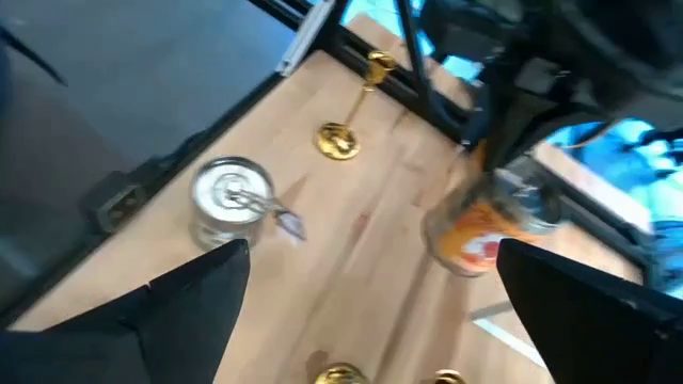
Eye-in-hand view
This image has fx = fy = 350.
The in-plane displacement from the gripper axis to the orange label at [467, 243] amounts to 88 millimetres to the right and 85 millimetres down.
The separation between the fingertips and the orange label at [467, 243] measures 198 millimetres.
